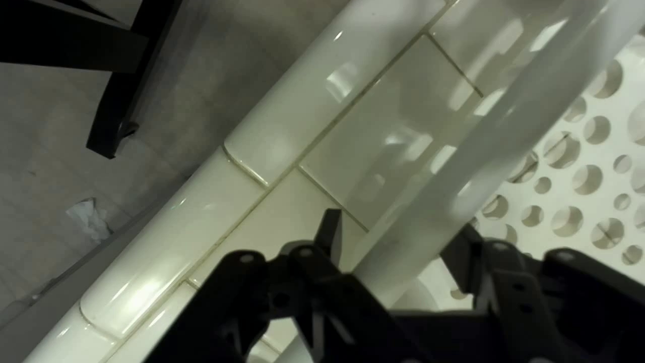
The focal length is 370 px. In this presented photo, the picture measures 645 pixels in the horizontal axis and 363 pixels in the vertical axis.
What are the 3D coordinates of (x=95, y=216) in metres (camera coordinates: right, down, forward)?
(-0.742, 0.103, 1.196)

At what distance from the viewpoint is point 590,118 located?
0.226 metres

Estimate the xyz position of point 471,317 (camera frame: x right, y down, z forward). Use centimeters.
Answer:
(3.6, 3.3, 9.2)

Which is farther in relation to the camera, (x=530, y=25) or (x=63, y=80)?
(x=63, y=80)

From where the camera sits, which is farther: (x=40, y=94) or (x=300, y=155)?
(x=40, y=94)

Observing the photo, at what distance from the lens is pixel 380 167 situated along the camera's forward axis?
24.3 cm

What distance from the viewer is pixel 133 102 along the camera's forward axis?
992mm

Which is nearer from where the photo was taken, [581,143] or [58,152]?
[581,143]

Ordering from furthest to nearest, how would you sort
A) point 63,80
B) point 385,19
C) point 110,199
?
point 110,199
point 63,80
point 385,19

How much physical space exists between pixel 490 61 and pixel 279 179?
15.2cm

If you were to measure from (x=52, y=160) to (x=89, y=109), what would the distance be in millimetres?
208

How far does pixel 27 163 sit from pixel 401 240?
1.388 meters

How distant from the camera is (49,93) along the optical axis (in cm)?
109.2

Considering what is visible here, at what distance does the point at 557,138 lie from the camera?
22.9 centimetres

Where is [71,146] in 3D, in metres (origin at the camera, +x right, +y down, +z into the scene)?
(-0.778, -0.116, 1.135)

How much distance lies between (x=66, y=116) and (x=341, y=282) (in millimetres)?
1300

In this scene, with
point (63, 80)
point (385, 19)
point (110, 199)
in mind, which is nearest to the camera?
point (385, 19)

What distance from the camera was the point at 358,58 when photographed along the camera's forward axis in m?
0.227

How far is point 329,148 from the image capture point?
0.238 metres

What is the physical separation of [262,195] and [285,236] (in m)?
0.032

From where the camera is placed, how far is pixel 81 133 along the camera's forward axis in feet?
3.694

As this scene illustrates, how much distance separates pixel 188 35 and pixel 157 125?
0.283 m

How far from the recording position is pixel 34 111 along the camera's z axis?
3.619ft
